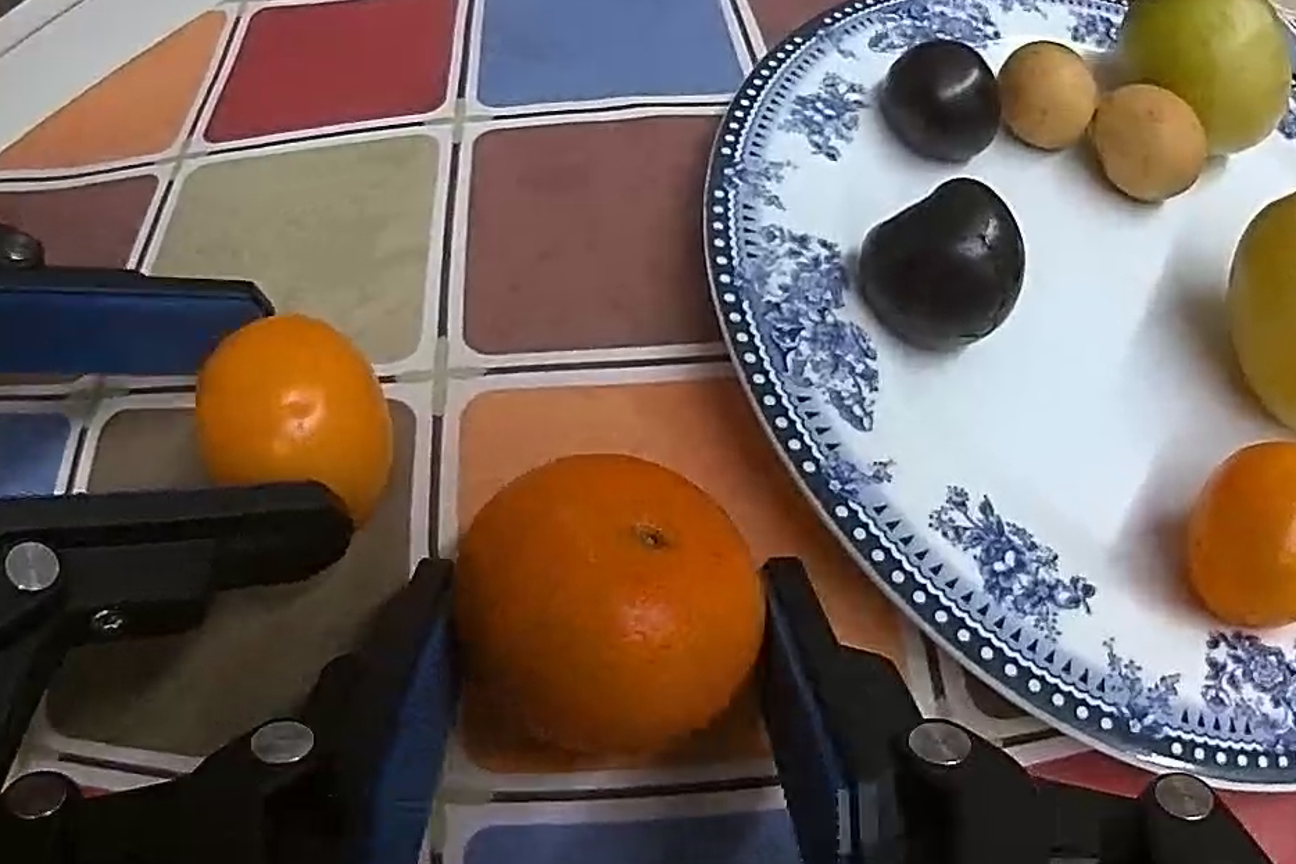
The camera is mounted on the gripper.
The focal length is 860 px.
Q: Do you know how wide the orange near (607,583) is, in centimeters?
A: I'd put it at 3.9 cm.
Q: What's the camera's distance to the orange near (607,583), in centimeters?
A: About 9.7 cm from the camera.
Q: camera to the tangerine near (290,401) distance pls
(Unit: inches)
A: It's 4.8 in away.
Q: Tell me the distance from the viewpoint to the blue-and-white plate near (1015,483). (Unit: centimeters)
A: I'd estimate 13.2 cm.
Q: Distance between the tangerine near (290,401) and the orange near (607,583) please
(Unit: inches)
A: Around 2.3 in.
